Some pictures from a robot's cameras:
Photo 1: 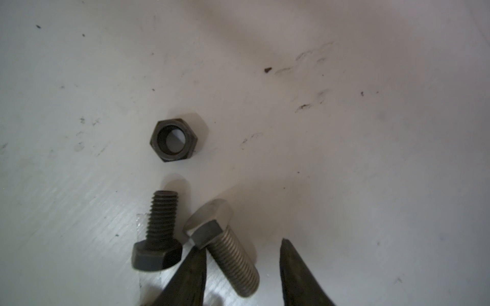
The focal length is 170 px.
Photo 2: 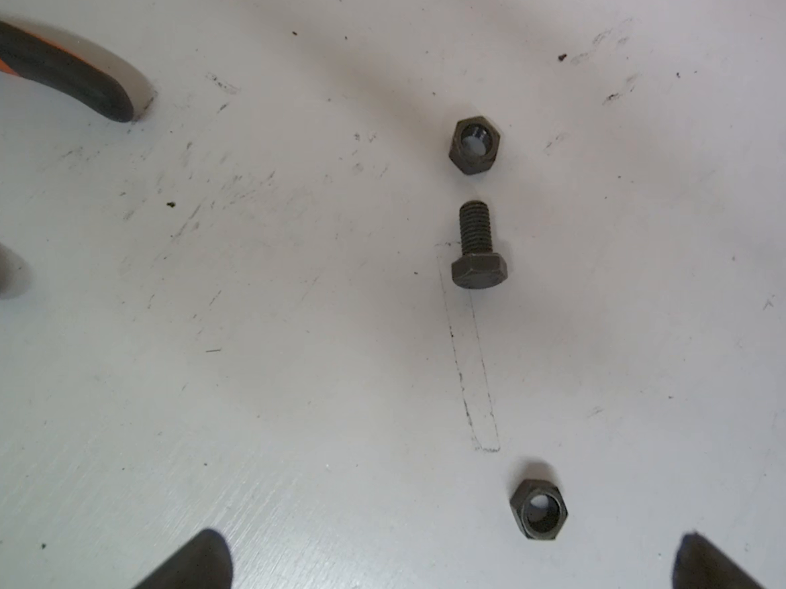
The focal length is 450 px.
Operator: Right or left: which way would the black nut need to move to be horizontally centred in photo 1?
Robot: right
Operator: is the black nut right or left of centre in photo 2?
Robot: right
